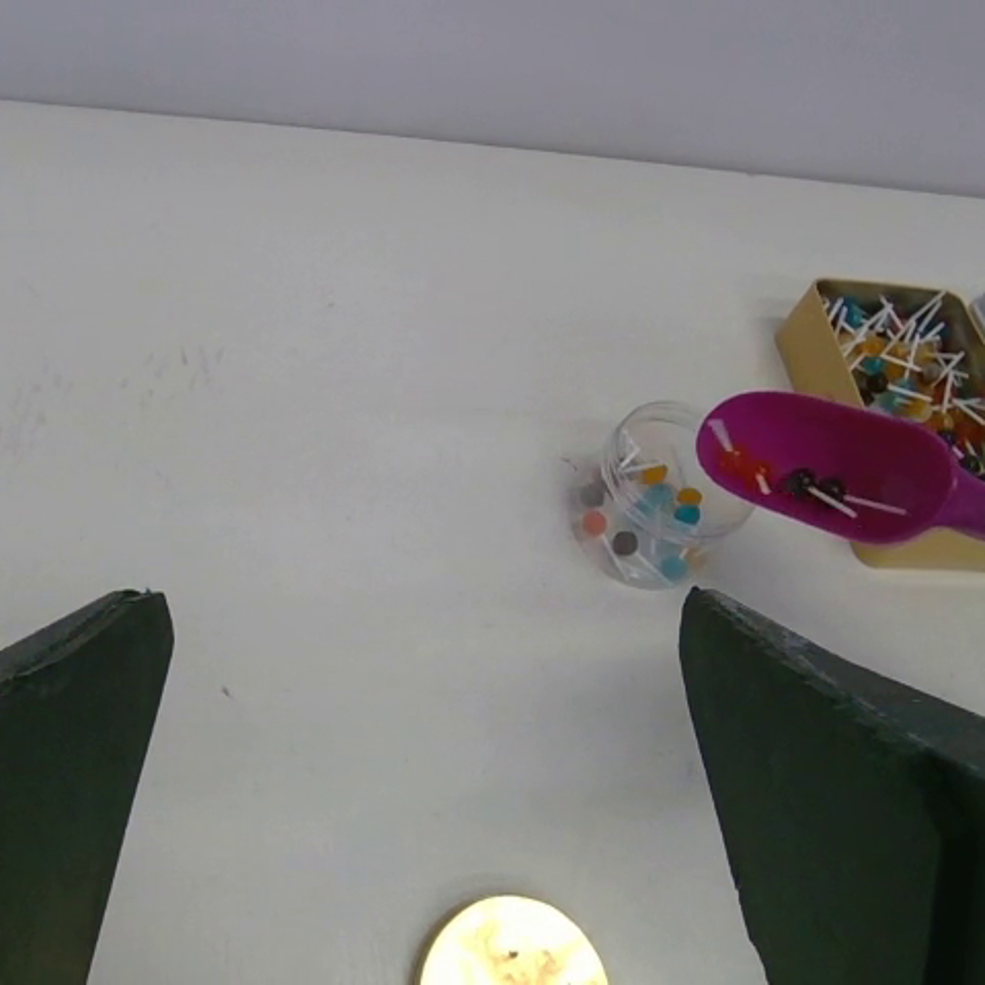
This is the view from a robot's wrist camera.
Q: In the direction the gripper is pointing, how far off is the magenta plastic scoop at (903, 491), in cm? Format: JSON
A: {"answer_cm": 17.8}
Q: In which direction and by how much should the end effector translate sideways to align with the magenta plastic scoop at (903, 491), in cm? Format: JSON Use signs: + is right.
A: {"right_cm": 21.4}
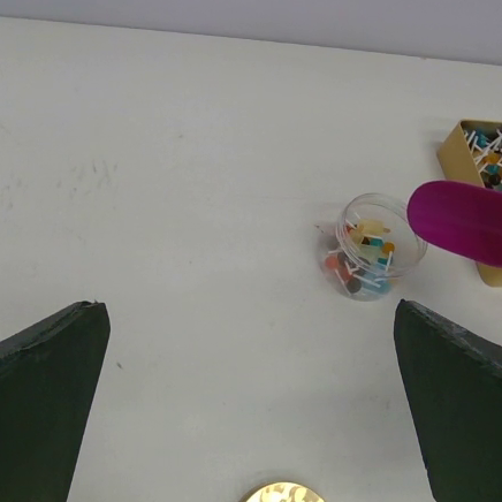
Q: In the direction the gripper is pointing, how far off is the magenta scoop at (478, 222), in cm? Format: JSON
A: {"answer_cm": 19.1}
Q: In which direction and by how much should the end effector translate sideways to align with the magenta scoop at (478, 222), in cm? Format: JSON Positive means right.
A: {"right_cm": 18.0}
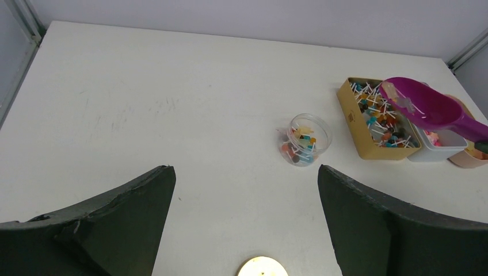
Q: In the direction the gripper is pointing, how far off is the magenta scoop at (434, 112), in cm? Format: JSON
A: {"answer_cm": 19.7}
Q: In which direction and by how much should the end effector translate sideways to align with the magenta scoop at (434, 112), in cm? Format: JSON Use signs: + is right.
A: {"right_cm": 28.9}
